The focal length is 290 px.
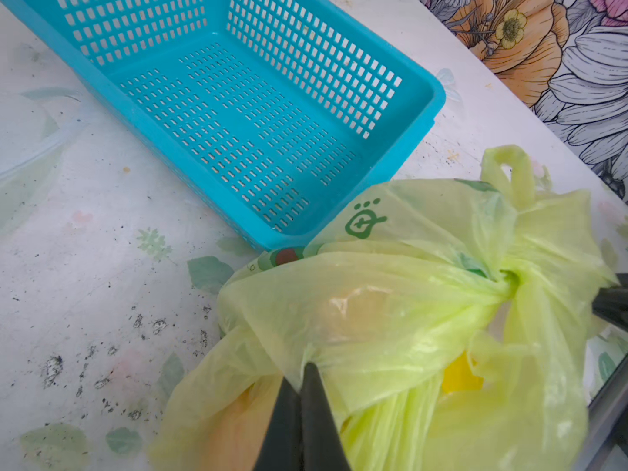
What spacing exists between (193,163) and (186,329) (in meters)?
0.130

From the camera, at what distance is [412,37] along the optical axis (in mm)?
556

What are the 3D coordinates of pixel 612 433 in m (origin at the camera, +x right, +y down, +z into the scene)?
(0.283, 0.175, 0.304)

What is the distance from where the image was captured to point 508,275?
12.9 centimetres

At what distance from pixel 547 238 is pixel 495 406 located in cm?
7.3

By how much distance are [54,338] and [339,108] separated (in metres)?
0.353

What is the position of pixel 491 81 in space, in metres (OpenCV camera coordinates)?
(0.337, -0.274, 0.554)

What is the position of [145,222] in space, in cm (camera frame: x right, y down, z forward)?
(-15.8, -1.2, 26.7)

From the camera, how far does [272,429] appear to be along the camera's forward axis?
0.070 m

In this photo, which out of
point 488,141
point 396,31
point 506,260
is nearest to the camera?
point 506,260

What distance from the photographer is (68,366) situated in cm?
20.9

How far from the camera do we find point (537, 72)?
58.3 centimetres

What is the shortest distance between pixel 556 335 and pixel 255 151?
0.295 meters

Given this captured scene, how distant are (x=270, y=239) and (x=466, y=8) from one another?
0.765 metres

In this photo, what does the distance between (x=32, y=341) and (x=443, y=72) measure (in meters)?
0.643

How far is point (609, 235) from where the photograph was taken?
43.9 centimetres

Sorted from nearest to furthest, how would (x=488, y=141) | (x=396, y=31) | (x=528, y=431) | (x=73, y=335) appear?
(x=528, y=431), (x=73, y=335), (x=488, y=141), (x=396, y=31)

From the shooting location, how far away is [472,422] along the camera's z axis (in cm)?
11.7

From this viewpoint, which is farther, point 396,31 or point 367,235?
point 396,31

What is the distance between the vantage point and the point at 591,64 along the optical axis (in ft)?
1.693

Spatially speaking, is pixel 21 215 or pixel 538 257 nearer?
pixel 538 257

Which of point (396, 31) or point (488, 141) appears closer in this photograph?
point (488, 141)

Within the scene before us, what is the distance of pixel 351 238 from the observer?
0.478ft
